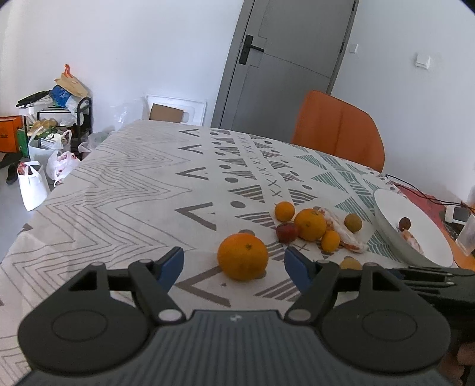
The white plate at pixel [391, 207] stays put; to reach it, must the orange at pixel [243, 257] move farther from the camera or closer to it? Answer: farther
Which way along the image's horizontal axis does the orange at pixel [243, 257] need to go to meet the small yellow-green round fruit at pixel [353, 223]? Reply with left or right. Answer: right
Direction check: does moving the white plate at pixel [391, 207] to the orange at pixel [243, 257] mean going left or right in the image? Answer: left
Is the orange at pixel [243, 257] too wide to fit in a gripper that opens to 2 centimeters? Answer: yes
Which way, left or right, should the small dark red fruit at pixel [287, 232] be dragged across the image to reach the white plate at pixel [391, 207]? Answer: right
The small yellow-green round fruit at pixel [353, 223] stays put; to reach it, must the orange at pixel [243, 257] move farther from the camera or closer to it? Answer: farther
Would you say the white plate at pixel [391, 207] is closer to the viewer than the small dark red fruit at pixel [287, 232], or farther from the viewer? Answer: farther
